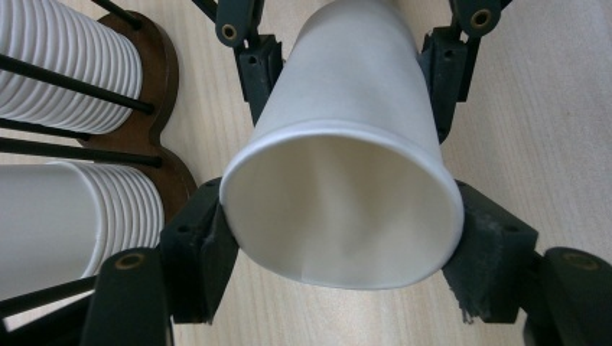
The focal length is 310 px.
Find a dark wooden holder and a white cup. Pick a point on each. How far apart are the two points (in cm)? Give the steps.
Dark wooden holder: at (134, 139), depth: about 21.0 cm
White cup: at (350, 232), depth: about 8.6 cm
Difference in the image plane: about 13.3 cm
Depth difference = 21.0 - 8.6 = 12.4 cm
Straight-line distance = sqrt(difference in the image plane^2 + depth difference^2) = sqrt(13.3^2 + 12.4^2) = 18.2 cm
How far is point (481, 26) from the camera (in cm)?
7.6
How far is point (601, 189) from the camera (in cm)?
13.1
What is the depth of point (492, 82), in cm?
14.8
